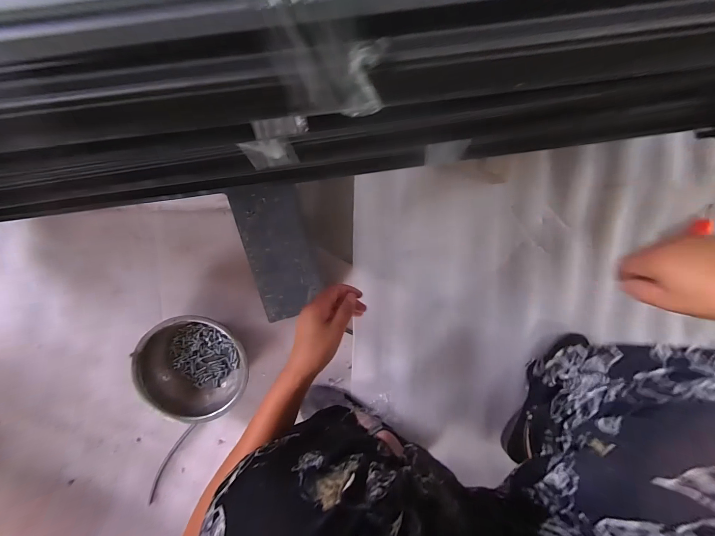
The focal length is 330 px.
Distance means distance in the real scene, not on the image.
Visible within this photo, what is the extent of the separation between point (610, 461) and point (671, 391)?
7.9cm

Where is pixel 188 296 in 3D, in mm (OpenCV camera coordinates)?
(-306, 52, 594)

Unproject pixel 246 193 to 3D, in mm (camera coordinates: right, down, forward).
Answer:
(-170, -115, 503)

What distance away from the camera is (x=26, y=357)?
0.59 m

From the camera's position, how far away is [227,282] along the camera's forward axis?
1.980ft

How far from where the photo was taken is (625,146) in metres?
0.52

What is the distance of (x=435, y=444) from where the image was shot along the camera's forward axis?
24.37 inches

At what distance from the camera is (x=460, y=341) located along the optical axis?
59.4 cm

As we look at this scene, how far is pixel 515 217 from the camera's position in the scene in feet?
1.87

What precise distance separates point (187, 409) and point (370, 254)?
43.9 centimetres

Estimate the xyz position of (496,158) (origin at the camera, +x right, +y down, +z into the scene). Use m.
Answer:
(0.213, -0.167, 0.501)

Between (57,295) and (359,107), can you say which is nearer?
(359,107)

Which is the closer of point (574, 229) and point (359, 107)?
point (359, 107)

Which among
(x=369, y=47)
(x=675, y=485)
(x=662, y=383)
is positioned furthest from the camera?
(x=662, y=383)

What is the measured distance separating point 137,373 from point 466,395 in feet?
1.92

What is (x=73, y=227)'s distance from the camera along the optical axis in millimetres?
559

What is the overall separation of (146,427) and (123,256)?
321 millimetres

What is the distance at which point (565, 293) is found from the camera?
1.890 feet

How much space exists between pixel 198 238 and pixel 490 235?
51.1 cm

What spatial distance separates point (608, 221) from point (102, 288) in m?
0.90

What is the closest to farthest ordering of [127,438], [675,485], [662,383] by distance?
1. [675,485]
2. [662,383]
3. [127,438]

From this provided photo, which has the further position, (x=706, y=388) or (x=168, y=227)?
(x=168, y=227)

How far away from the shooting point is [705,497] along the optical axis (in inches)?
8.39
